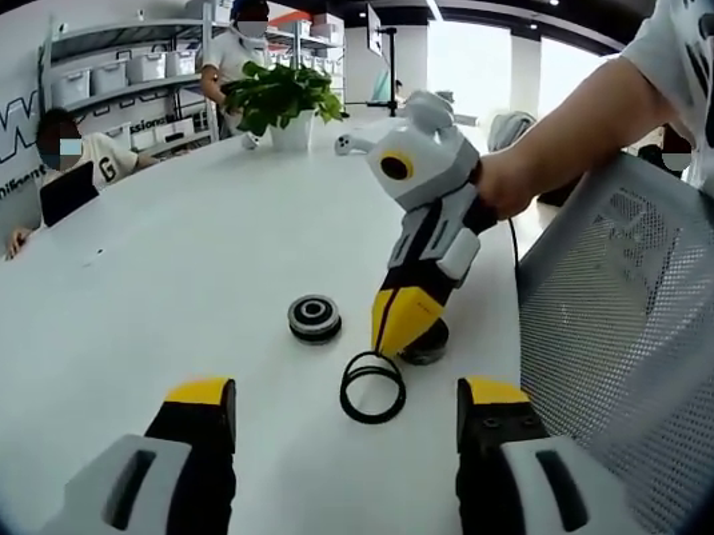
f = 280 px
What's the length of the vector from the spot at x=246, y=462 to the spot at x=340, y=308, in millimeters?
I get 156 millimeters.
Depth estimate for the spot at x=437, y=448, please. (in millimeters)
Roughly 148 millimeters from the viewpoint.
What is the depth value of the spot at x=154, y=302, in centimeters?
Approximately 25.5 centimeters.
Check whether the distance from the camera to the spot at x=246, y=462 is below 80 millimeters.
no
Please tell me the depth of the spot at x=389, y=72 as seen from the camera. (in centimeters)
It's 170.9 centimeters away.
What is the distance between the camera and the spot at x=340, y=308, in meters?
The depth is 0.255 meters.
